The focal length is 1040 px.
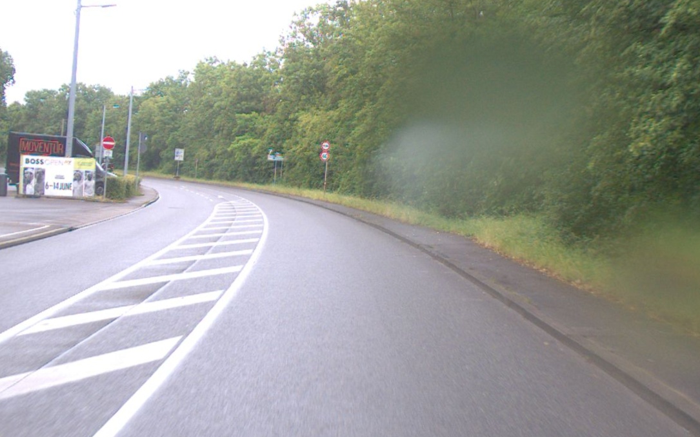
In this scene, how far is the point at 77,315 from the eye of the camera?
11656 millimetres

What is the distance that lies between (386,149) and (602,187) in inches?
1326

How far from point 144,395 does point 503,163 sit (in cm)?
2321

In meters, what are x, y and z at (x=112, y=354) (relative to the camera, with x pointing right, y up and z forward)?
(-2.09, -1.14, 9.27)

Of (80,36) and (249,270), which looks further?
(80,36)

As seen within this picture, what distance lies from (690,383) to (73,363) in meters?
4.90

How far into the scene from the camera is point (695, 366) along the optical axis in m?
8.41

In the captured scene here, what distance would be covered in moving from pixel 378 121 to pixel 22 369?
47.3m

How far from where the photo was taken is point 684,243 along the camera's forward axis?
18460 millimetres

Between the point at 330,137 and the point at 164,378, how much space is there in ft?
225

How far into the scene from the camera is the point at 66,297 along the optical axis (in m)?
13.7

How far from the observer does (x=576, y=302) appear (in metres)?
12.8

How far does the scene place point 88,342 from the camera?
9.79 meters

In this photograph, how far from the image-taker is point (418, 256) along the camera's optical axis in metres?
21.6

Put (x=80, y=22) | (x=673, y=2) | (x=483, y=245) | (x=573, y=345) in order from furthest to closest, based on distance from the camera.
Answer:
1. (x=80, y=22)
2. (x=483, y=245)
3. (x=673, y=2)
4. (x=573, y=345)

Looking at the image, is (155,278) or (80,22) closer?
(155,278)

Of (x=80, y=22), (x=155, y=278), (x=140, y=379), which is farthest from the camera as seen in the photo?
(x=80, y=22)

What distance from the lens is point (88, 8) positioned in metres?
50.6

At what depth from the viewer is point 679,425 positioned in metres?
6.83

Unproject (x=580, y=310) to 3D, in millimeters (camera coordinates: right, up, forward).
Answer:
(2698, -1025, 12147)

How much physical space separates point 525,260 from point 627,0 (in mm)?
5097

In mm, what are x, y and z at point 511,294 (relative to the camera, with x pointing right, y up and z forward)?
(2097, -944, 13522)
